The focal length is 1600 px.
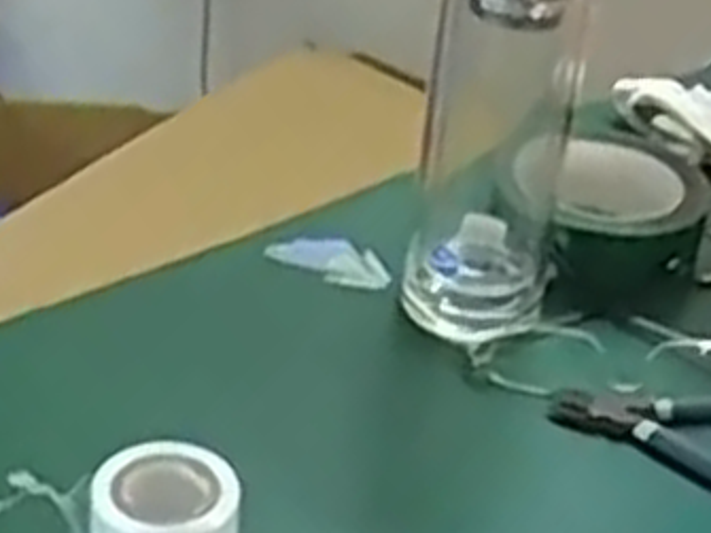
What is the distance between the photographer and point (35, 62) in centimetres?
218.0

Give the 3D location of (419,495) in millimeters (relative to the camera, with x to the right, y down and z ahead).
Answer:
(26, 92, 650)

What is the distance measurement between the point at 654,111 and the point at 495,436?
28.3 centimetres

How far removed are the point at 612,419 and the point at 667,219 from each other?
123 mm

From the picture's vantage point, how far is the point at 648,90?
88.2cm

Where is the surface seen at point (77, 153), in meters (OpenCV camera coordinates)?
(-0.319, -0.130, 1.860)

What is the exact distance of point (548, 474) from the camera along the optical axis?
662 mm

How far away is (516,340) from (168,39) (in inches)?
51.91

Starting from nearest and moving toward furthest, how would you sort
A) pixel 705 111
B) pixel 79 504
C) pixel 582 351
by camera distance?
pixel 79 504 < pixel 582 351 < pixel 705 111

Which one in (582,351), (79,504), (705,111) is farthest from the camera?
(705,111)

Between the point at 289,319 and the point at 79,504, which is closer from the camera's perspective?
the point at 79,504

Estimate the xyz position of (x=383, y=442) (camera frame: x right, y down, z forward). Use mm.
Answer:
(12, 73, 671)

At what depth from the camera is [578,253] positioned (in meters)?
0.75

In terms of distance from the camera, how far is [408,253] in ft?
2.44

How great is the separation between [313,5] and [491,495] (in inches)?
47.34

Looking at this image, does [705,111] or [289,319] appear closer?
[289,319]

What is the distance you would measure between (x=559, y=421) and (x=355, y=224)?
151mm

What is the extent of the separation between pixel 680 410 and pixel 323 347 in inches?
6.26

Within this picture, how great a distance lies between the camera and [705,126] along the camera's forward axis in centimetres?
87.5

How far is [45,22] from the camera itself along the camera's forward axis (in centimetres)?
212.9

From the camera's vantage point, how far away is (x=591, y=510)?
0.65 meters

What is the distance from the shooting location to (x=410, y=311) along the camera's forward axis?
73.8cm

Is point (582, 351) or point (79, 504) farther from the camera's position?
point (582, 351)
